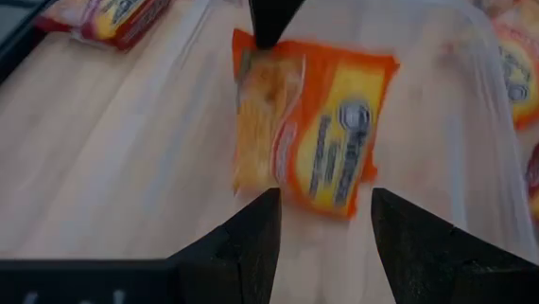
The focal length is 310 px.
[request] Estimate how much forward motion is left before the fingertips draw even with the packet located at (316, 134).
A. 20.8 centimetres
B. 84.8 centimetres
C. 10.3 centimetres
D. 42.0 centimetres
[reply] C. 10.3 centimetres
